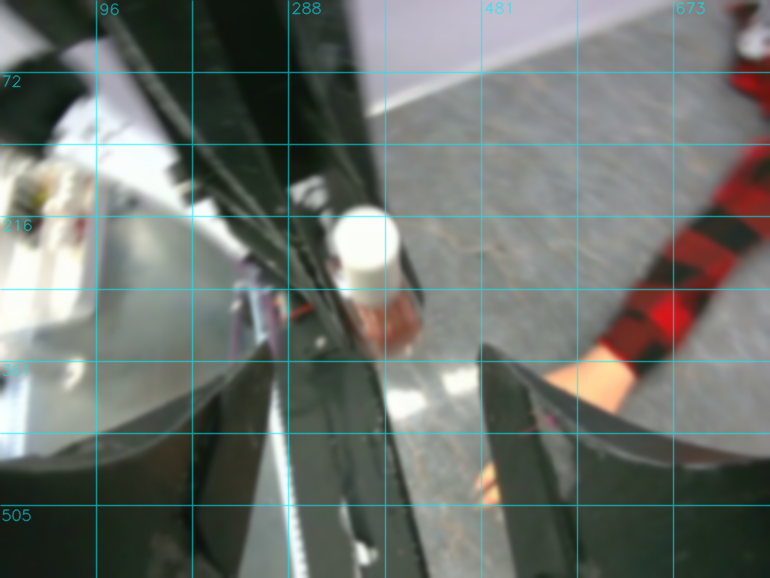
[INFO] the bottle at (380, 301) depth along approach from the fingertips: 0.006 m
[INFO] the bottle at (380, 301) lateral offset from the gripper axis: Right by 0.001 m
